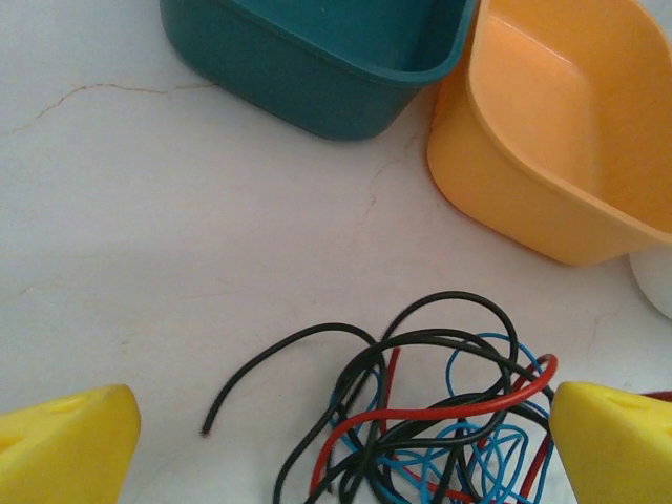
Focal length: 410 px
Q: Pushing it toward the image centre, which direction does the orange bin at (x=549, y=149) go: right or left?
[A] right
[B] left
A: [B]
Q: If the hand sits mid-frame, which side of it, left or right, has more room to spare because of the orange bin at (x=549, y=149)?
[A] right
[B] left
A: [B]
